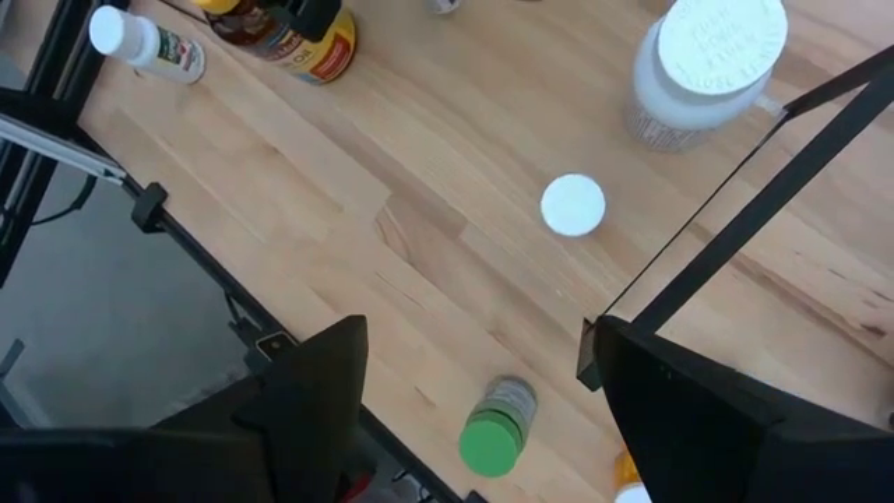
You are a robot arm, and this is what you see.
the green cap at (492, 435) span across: 4.3 cm
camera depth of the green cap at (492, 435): 33.2 cm
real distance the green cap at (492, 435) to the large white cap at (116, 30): 49.5 cm
